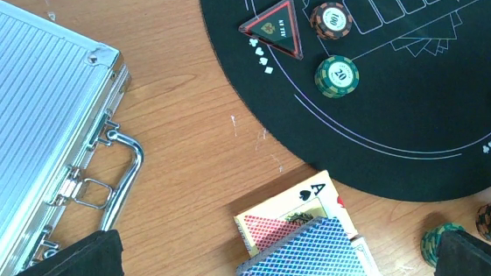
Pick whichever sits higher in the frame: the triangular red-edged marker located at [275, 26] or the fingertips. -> the triangular red-edged marker located at [275, 26]
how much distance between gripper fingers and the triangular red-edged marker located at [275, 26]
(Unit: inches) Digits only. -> 11.5
